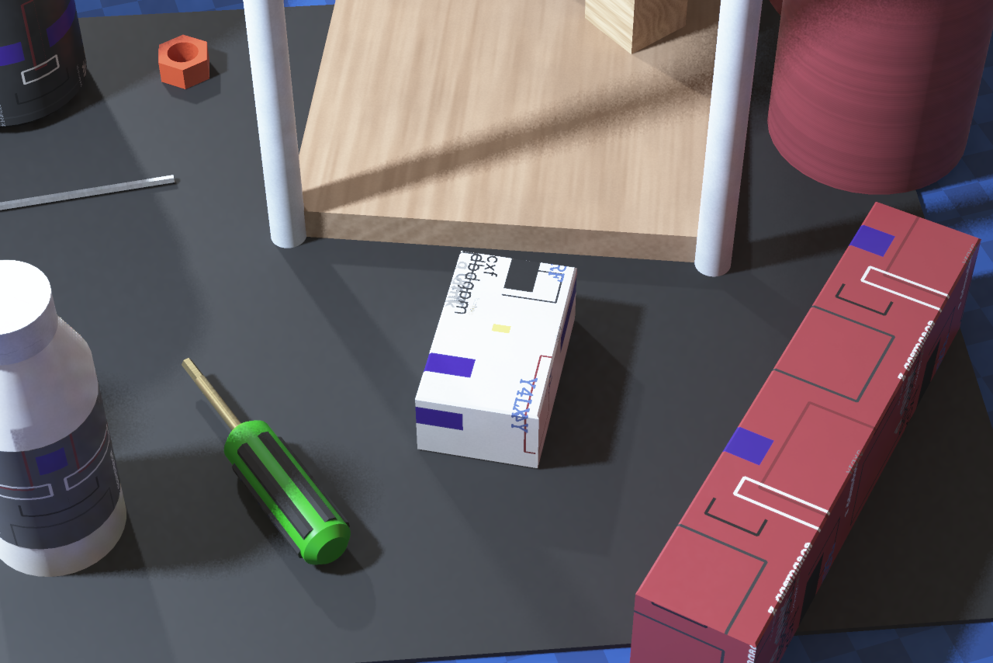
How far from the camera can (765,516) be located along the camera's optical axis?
0.610 m

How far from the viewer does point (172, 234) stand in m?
0.758

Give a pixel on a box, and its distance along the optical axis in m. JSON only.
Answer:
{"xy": [496, 359], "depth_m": 0.678}

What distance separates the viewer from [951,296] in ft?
2.217

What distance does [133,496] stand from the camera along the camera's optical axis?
0.674 meters

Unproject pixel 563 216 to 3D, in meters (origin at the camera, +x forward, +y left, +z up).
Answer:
(0.745, -0.025, 0.042)

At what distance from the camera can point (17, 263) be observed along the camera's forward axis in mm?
597

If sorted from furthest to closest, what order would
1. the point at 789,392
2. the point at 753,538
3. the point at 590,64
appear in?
the point at 590,64 → the point at 789,392 → the point at 753,538

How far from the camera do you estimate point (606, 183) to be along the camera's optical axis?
757 mm

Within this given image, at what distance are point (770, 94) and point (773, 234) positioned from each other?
6.5 cm

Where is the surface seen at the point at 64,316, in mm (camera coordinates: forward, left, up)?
(729, 156, 5)

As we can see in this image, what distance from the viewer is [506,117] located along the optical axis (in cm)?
78.2

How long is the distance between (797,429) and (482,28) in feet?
0.853

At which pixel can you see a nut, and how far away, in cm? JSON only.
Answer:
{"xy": [184, 61], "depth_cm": 82.5}

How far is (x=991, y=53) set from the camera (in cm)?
83.1

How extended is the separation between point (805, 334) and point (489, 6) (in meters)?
0.238

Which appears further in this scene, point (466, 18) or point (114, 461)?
point (466, 18)

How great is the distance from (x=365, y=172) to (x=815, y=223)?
170mm

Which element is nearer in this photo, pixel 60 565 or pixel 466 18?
pixel 60 565
